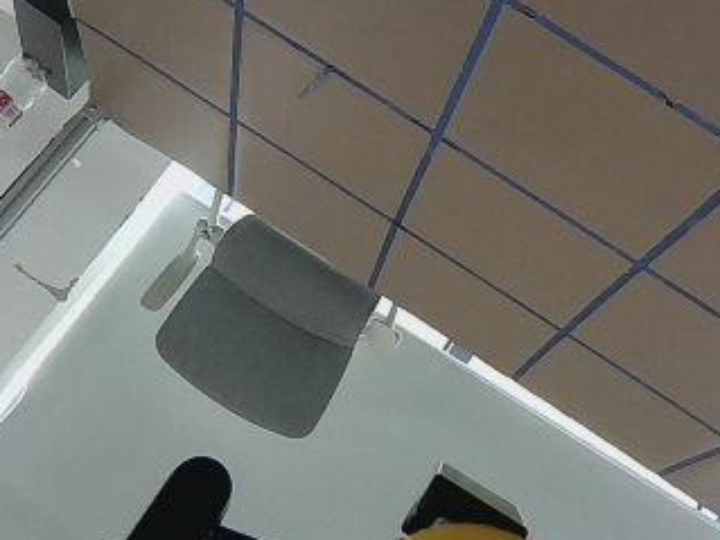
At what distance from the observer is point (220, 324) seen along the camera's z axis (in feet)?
7.688

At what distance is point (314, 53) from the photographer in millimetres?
1048

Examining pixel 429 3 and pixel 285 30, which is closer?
pixel 429 3

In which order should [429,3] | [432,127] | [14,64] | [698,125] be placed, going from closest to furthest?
[698,125] < [429,3] < [432,127] < [14,64]

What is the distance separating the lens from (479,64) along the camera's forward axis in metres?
0.911

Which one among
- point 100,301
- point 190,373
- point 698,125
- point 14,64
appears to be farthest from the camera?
point 100,301

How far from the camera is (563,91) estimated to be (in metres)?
0.882

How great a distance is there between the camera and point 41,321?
8.214ft

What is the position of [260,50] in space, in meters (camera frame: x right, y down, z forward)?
(-0.104, -0.229, 1.098)

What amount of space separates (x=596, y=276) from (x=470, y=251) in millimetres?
167

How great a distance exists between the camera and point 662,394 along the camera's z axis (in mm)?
1236

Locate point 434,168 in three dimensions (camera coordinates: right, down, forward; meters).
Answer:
(0.078, -0.106, 1.101)

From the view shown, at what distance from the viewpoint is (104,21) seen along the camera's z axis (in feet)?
4.048

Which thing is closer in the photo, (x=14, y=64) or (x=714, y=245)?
(x=714, y=245)

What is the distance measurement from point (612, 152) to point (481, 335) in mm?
517

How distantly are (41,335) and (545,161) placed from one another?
1.800 m

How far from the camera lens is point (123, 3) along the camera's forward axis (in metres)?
1.173

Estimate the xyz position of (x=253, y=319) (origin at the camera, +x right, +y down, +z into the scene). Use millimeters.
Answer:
(-238, 112, 2355)

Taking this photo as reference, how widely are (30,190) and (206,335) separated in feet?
3.054

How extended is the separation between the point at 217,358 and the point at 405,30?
1.484 meters

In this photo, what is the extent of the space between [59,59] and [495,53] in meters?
0.784

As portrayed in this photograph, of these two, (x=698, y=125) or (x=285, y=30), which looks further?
(x=285, y=30)

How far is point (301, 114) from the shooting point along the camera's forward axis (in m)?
1.162
